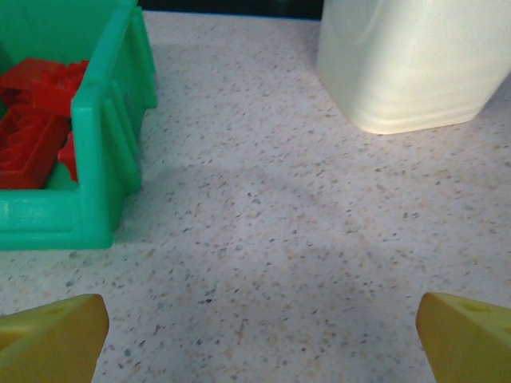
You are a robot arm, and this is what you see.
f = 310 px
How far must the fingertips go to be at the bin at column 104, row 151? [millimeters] I'd put it at 107 millimeters.
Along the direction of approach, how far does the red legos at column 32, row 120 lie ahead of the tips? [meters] Close to 0.136 meters.
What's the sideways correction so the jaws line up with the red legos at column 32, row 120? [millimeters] Approximately 150 millimeters to the left.
